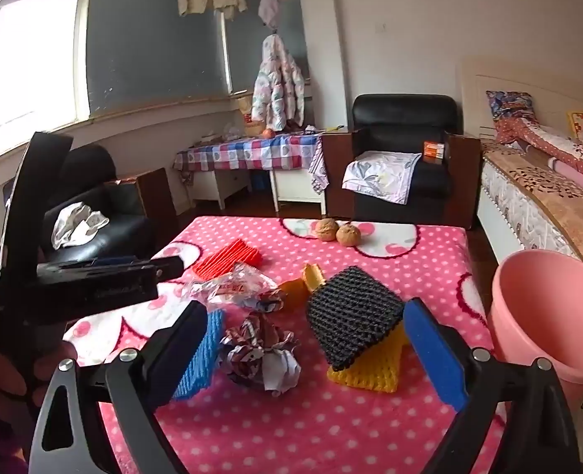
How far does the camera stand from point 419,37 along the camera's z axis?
4.413 feet

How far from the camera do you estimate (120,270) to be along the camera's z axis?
0.122 m

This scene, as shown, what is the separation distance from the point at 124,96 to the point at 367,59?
190.2cm

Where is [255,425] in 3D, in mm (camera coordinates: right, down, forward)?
(-31, 150, 164)

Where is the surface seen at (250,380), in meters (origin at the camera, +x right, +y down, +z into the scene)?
(-0.037, 0.124, 0.195)

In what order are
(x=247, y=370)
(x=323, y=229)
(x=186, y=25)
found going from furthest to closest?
(x=186, y=25) > (x=323, y=229) > (x=247, y=370)

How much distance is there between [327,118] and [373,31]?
87.6 cm

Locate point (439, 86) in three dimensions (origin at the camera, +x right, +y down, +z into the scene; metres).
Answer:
(1.121, -1.153, 1.473)

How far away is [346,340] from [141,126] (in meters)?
2.044

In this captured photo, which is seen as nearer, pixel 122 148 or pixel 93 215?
pixel 93 215

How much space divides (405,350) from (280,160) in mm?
1531

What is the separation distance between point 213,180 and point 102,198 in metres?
0.957

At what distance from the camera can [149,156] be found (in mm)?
1731

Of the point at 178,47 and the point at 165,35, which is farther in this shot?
the point at 178,47

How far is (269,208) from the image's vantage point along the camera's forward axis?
1.954 meters

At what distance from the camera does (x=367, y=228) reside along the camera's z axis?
40.9cm

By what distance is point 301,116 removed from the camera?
5.868 feet

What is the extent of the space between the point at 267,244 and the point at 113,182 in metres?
1.208

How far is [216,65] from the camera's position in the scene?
2.123 m

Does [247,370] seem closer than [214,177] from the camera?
Yes

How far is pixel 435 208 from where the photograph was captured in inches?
50.01

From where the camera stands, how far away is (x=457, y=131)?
1.445 meters

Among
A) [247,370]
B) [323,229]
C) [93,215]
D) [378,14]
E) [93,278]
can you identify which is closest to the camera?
[93,278]
